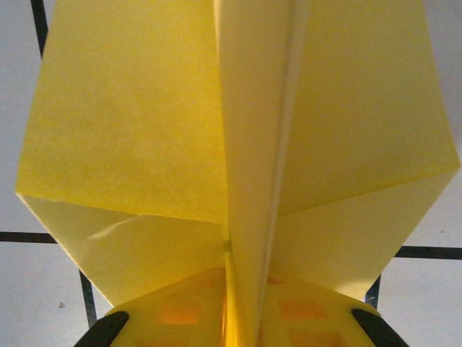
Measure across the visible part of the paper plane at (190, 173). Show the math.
Real size ≈ 13.6 cm
Edges: (17, 173), (455, 173)
Size in pixels = 455 - 17 = 438 px
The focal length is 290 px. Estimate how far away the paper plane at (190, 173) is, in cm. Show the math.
Depth = focal length * real size / size in pixels = 290 * 13.6 / 438 = 9.0 cm
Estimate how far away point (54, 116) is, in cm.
8.7
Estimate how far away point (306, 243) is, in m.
0.091
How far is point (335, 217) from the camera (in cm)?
9.0
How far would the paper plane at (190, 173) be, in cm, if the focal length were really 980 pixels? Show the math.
Depth = focal length * real size / size in pixels = 980 * 13.6 / 438 = 30.4 cm
